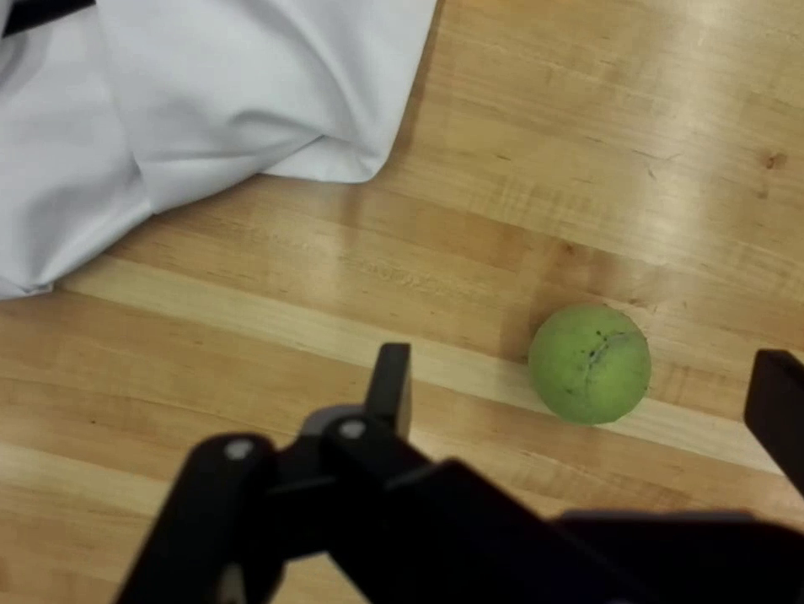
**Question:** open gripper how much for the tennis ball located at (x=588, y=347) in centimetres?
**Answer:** 6.2

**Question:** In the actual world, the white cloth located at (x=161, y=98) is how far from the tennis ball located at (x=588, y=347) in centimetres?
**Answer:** 24.2

